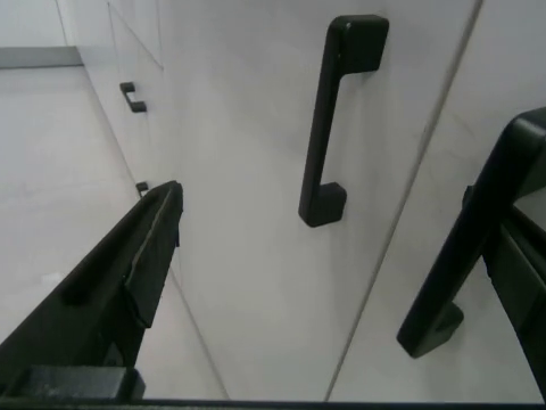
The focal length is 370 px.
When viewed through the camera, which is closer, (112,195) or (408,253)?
(408,253)

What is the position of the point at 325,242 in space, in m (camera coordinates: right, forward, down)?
(0.032, 0.222, 0.022)

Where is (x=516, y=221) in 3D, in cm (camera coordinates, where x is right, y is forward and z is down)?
(6.8, 9.9, 0.5)

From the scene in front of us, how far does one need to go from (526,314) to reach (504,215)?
28 millimetres

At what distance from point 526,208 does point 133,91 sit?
712 millimetres

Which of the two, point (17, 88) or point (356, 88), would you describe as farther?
point (17, 88)

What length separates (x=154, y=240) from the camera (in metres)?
0.096

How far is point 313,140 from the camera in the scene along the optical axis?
17.0 centimetres

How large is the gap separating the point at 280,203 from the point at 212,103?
138 millimetres

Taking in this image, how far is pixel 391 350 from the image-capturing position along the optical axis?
188 mm

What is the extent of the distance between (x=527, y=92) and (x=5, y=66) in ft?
6.668

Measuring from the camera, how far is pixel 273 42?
229mm

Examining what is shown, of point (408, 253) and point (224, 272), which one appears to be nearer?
point (408, 253)

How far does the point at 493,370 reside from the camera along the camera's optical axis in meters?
0.135

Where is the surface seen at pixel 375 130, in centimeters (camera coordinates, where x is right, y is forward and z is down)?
(4.6, 16.5, -3.4)

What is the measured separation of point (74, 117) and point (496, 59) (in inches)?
62.84

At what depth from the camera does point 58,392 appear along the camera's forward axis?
5.8 centimetres

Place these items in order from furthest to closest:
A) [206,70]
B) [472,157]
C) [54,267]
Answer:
[54,267]
[206,70]
[472,157]

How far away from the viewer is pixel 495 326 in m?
0.131

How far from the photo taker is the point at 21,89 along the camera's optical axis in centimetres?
160.0

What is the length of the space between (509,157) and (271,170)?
184 mm

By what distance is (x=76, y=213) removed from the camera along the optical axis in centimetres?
104.2

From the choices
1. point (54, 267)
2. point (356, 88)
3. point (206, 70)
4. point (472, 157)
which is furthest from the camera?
point (54, 267)
